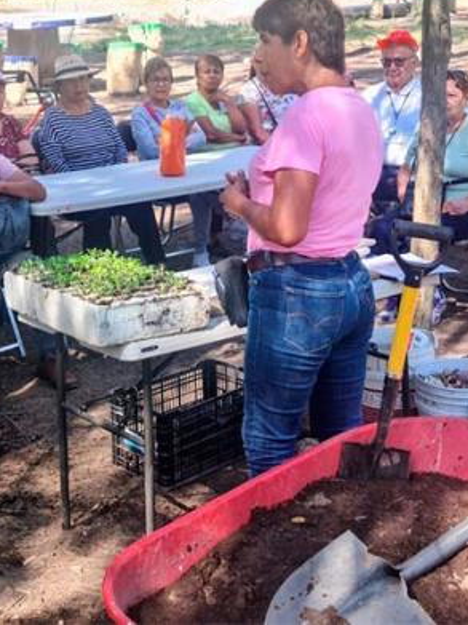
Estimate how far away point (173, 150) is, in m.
5.883
